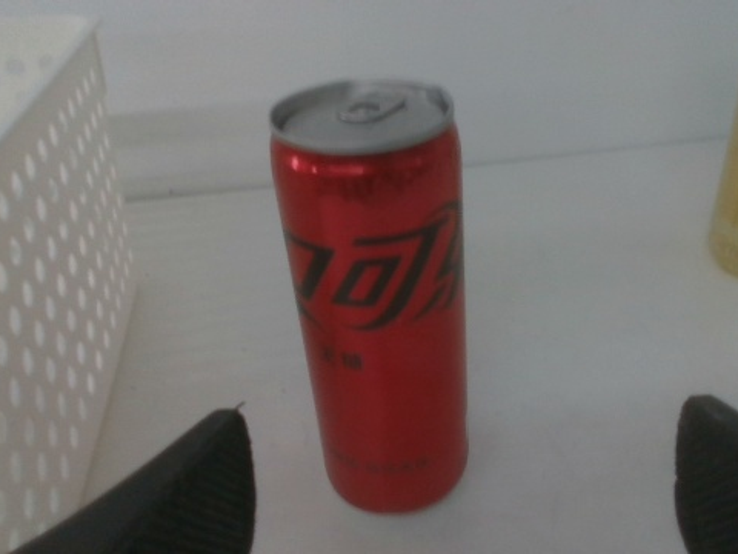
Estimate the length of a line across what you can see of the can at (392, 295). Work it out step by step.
Actual size ≈ 5.1 cm
Edge pixels: (296, 302), (464, 290)
Apparent size = √((464 − 296)² + (302 − 290)²) = 168 px
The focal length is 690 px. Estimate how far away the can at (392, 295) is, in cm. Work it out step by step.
Depth = focal length × actual size ÷ apparent size = 690 × 5.1 ÷ 168 = 20.9 cm
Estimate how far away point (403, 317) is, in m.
0.198
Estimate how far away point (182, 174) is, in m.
0.490
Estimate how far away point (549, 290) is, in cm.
37.7
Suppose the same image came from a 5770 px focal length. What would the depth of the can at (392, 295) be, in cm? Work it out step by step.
Depth = focal length × actual size ÷ apparent size = 5770 × 5.1 ÷ 168 = 175.2 cm
